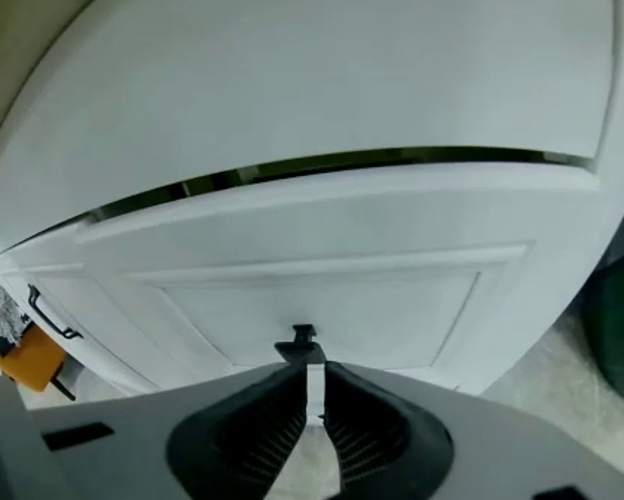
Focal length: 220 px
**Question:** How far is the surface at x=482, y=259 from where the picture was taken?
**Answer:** The image puts the surface at x=482, y=259 at a depth of 90 millimetres.

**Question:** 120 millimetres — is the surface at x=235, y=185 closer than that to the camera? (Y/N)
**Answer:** Y

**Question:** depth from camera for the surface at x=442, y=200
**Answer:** From the viewpoint of this photo, the surface at x=442, y=200 is 73 millimetres away.

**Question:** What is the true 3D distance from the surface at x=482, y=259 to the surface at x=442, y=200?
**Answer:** The segment joining the surface at x=482, y=259 and the surface at x=442, y=200 has a length of 44 millimetres.

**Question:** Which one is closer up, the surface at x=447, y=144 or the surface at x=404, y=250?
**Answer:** Weighing the surface at x=447, y=144 against the surface at x=404, y=250 for camera distance, the nearer is the surface at x=447, y=144.

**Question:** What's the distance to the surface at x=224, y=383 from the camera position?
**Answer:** The image puts the surface at x=224, y=383 at a depth of 80 millimetres.

